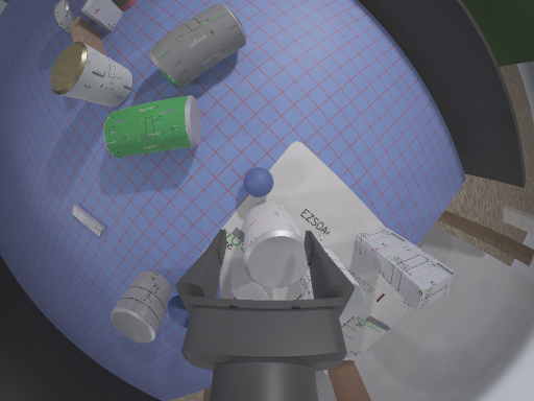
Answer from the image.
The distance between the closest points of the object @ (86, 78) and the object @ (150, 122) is 23 mm.
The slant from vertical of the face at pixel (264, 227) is 0 degrees.
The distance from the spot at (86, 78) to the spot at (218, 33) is 160 mm.
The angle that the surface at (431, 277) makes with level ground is 90 degrees.
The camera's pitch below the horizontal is 75 degrees.
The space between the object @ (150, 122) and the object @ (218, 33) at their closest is 13 mm.
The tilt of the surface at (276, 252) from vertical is 90 degrees.
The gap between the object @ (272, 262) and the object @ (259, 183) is 10 mm.
